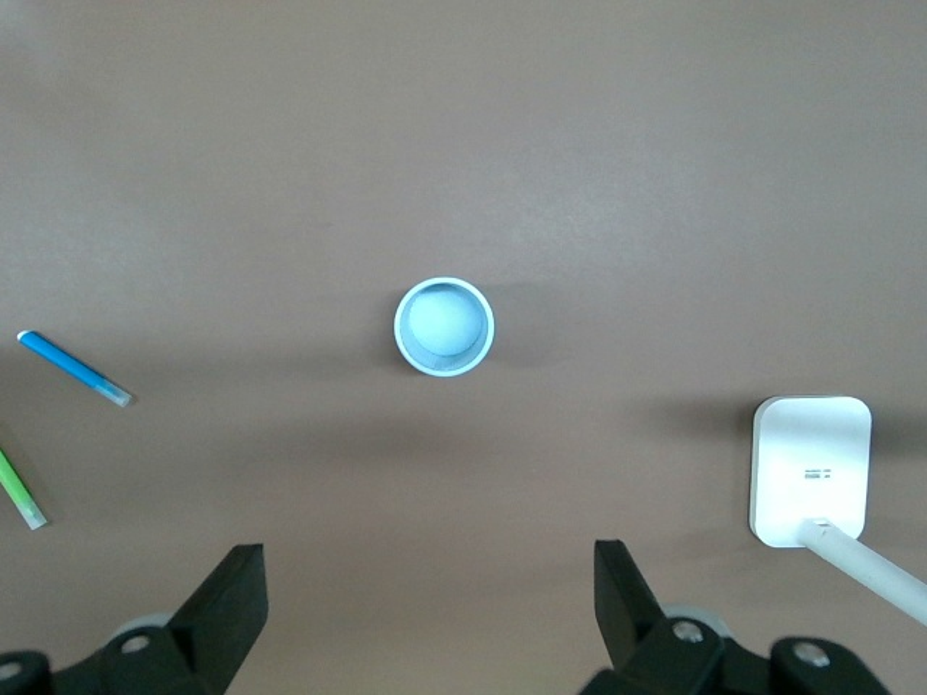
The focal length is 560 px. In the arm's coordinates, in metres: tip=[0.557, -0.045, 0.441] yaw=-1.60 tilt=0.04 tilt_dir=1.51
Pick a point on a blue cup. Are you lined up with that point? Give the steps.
Blue cup: at (445, 326)
Where the gripper would land: (465, 372)
Gap right in the image ~ -0.023 m
Gap up in the image ~ 0.034 m
Image right, in the arm's axes = (cos(yaw), sin(yaw)) = (cos(-1.60), sin(-1.60)) = (-0.029, -1.000)
Image up, in the arm's axes = (-sin(yaw), cos(yaw)) = (1.000, -0.029)
Move = gap right * image right + gap up * image up = -0.023 * (-0.029, -1.000) + 0.034 * (1.000, -0.029) = (0.035, 0.022) m
New position = tip + move = (0.557, -0.045) + (0.035, 0.022) = (0.592, -0.023) m
Length of the move = sqrt(0.035**2 + 0.022**2) = 0.041 m
Lined up (within 0.02 m)? 0.041 >= 0.02, so no
